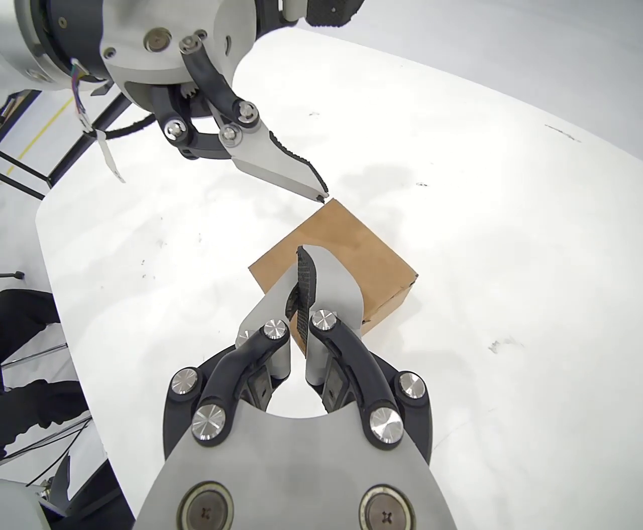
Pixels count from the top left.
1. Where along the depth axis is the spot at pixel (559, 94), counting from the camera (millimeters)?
It's about 893 millimeters away.
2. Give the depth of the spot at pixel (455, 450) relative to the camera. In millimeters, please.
Looks like 168 millimeters.
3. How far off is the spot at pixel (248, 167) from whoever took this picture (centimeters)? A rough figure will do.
It's about 11 centimeters away.
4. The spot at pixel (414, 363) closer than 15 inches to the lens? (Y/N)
Y
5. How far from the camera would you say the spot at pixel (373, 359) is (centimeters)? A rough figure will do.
Approximately 7 centimeters.
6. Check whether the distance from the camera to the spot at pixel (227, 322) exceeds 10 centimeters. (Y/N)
Y
